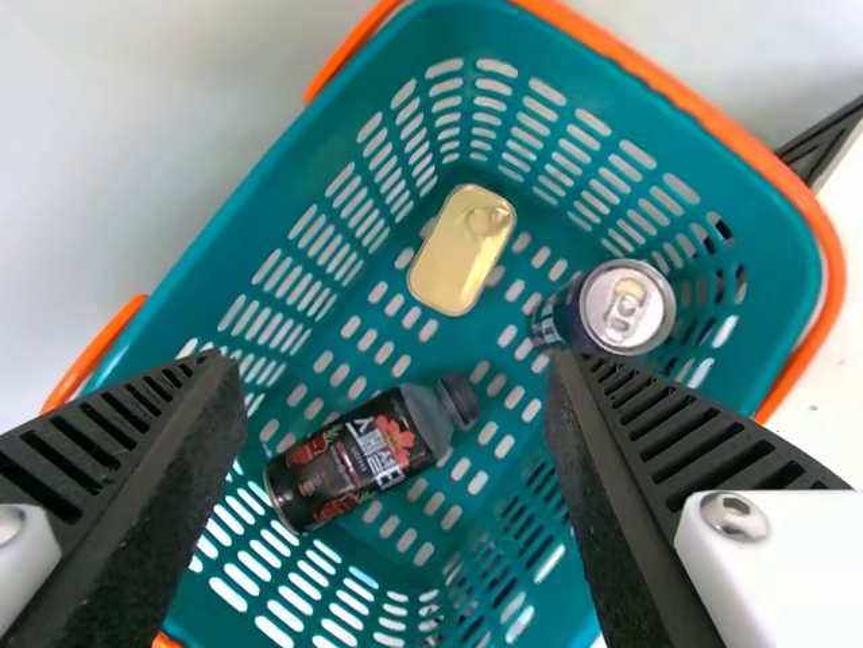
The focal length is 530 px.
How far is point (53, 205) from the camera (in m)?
0.292
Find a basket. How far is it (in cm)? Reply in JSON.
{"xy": [177, 290], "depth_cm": 24.6}
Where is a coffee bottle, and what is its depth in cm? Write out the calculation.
Location: (355, 461)
Edge pixels: (273, 503), (471, 393)
Size in the image = sqrt((471 - 273)**2 + (503 - 393)**2) = 227 px
Physical size ~ 16.1 cm
Distance = focal length * physical size / size in the image = 530 * 16.1 / 227 = 37.6 cm
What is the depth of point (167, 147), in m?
0.327
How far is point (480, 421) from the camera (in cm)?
44.0
